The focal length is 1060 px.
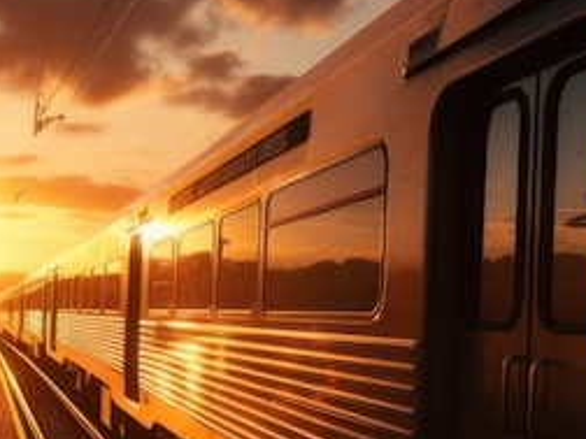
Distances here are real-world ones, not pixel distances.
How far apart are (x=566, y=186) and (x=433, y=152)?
0.82 m

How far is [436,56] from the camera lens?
175 inches

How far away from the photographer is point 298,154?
20.6ft

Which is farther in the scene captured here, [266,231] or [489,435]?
[266,231]

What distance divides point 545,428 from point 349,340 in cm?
162

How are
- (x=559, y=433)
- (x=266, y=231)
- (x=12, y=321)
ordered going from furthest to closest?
1. (x=12, y=321)
2. (x=266, y=231)
3. (x=559, y=433)

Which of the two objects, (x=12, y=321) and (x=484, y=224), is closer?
(x=484, y=224)

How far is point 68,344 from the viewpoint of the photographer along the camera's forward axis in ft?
76.8

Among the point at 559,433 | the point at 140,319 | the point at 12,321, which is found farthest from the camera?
the point at 12,321

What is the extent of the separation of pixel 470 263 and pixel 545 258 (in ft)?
1.93

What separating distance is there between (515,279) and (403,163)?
933 millimetres

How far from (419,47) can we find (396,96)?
0.32m

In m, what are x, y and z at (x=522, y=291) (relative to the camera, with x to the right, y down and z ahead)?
(0.80, 0.26, 3.90)

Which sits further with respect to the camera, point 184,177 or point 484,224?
point 184,177

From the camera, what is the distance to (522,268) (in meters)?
3.93

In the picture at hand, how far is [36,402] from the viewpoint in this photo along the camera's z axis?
2466 cm

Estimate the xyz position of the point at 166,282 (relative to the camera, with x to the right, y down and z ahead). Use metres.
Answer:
(-1.29, 0.64, 10.78)

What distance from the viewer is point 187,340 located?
9.33 metres

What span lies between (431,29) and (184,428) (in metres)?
5.62

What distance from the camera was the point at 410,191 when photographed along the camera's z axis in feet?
15.1

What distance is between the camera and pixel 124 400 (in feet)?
44.3

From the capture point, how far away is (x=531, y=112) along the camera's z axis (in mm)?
3948

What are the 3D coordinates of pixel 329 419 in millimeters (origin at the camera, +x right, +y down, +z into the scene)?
(181, 1010, 5362)
